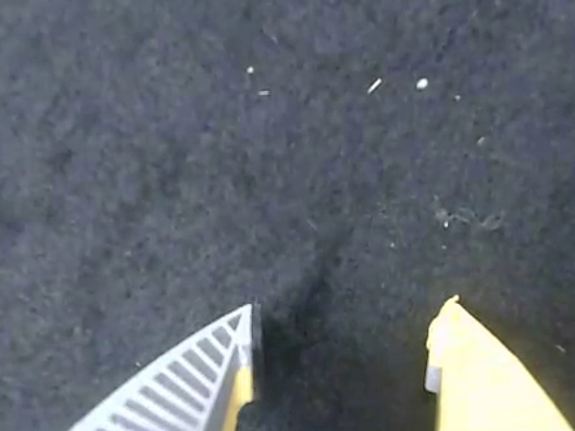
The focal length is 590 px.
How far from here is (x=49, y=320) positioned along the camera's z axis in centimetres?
13.1

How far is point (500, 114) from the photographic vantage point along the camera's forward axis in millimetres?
119

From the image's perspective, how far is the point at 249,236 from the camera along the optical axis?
4.96 inches

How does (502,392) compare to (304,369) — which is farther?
(304,369)

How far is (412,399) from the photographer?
126mm

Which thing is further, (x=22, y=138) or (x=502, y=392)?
(x=22, y=138)

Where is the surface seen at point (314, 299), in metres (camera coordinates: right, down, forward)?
(0.006, 0.018, 0.126)

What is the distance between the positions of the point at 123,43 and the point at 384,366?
0.288 ft

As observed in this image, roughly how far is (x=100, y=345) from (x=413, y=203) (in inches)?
2.97

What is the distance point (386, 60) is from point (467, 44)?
0.016m

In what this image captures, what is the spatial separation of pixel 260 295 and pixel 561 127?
0.070 m

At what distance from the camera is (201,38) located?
0.403 ft

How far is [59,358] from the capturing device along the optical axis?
132mm

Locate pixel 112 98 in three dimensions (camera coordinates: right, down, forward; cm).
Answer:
(-3.7, -2.5, 12.6)

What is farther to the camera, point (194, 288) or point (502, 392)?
point (194, 288)

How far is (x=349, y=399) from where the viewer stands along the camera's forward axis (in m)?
0.127

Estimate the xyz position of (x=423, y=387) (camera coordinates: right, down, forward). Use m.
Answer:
(0.029, 0.037, 0.126)

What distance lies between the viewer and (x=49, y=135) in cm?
12.7

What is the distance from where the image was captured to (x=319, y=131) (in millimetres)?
123

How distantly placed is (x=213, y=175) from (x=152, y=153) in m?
0.014

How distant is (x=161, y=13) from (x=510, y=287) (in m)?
0.092
